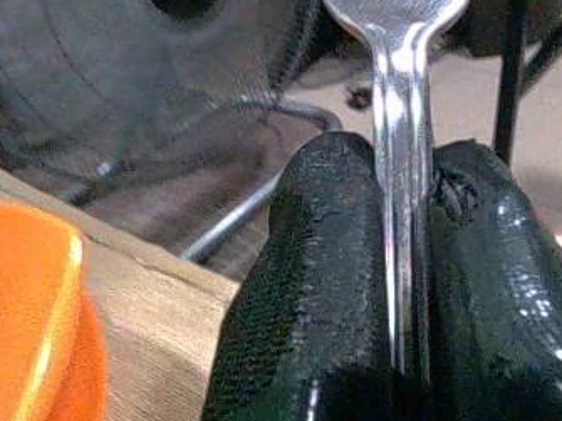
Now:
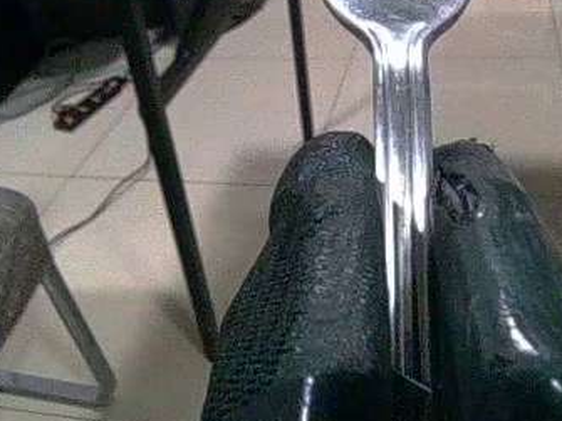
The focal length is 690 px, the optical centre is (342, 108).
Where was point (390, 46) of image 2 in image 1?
moved
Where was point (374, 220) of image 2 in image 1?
on the gripper
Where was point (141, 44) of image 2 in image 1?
[518, 39]
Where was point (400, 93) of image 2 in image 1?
moved
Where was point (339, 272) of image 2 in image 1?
on the gripper
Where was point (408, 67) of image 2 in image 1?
moved
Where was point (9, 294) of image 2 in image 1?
hidden
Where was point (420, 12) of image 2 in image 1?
moved
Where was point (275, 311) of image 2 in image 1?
on the gripper
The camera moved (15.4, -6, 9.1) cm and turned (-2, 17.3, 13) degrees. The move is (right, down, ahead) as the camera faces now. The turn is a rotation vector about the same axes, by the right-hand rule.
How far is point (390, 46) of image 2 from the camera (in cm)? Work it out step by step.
Match in image 1: it moved, so can't triangulate
Depth ≈ 11.1 cm
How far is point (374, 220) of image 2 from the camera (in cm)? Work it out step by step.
Match in image 1: it moves with the camera, so can't triangulate
Depth ≈ 7.6 cm
